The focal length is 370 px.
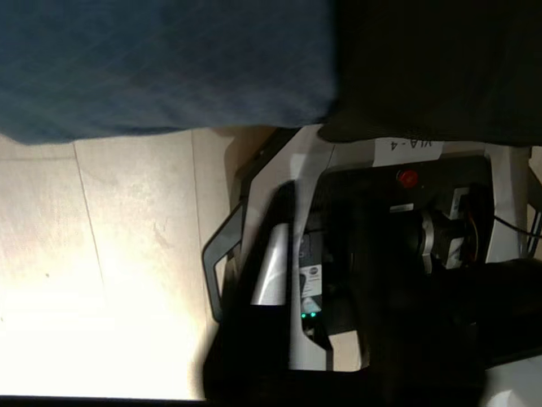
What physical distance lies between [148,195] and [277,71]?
24.09 inches

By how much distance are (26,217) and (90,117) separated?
0.640 metres

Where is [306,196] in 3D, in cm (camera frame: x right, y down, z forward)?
(4.9, -0.9, 49.7)

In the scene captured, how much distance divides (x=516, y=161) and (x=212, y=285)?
19.75 inches

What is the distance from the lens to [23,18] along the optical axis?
4.34 inches

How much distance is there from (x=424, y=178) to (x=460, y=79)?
0.411 metres

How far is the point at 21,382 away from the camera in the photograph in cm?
85.5

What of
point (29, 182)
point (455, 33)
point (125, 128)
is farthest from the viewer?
point (29, 182)

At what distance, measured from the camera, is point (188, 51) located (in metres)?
0.124

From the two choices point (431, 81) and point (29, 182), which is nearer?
point (431, 81)

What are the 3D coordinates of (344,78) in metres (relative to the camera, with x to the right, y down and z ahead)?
(0.029, -0.049, 0.142)

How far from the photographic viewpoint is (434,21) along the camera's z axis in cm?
12.1

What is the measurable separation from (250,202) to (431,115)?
344mm

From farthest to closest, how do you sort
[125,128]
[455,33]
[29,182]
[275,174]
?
1. [29,182]
2. [275,174]
3. [125,128]
4. [455,33]

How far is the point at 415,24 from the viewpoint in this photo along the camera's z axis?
0.121m

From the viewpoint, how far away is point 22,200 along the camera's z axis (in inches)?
26.26

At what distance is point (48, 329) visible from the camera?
80.1 centimetres

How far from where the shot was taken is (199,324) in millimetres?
867

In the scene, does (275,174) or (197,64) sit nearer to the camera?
(197,64)

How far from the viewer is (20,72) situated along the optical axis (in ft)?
0.411

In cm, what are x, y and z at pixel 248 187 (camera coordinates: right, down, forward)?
(-2.9, -2.0, 49.1)

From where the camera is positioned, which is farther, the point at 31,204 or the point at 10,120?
the point at 31,204

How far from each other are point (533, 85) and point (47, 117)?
0.669 ft
